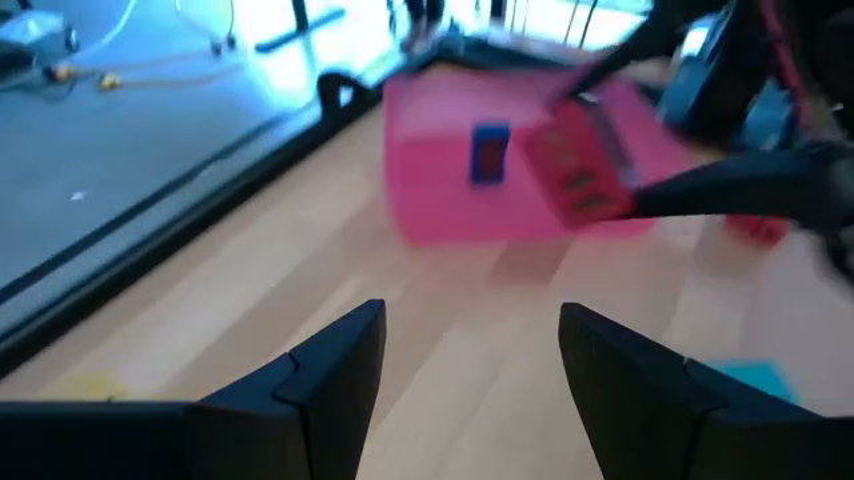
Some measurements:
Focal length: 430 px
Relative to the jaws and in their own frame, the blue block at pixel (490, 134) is 4.2 centimetres to the right, 1.6 centimetres up and 30.4 centimetres forward.
